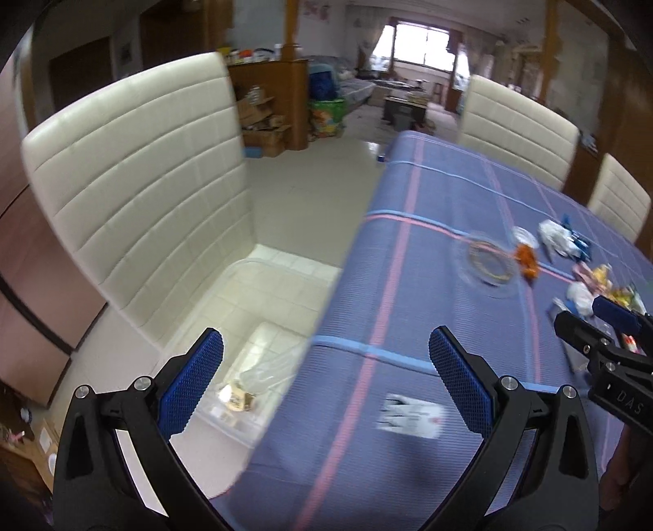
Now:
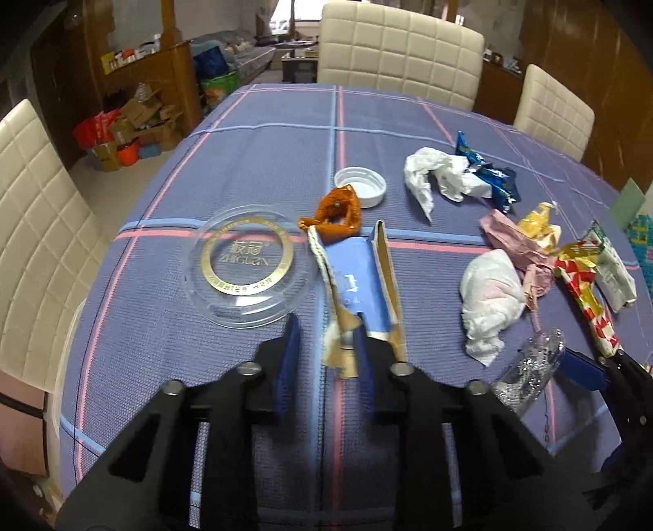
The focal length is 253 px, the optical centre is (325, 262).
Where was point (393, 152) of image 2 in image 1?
[530, 218]
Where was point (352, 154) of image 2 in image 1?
[512, 214]
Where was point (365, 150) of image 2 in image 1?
[517, 214]
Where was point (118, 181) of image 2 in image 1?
hidden
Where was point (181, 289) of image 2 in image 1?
[453, 265]
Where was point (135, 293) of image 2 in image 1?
[424, 257]
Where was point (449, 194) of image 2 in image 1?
[559, 250]
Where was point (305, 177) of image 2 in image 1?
[496, 222]
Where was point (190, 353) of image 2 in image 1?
[473, 296]
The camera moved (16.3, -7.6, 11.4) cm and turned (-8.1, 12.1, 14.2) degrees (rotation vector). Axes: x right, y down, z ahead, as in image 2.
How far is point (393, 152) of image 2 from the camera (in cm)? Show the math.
In image 1: (530, 218)
Lens distortion: too large to triangulate
Estimated depth ≈ 23.6 cm
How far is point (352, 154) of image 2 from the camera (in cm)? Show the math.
In image 1: (512, 214)
Lens distortion: too large to triangulate
Estimated depth ≈ 22.6 cm
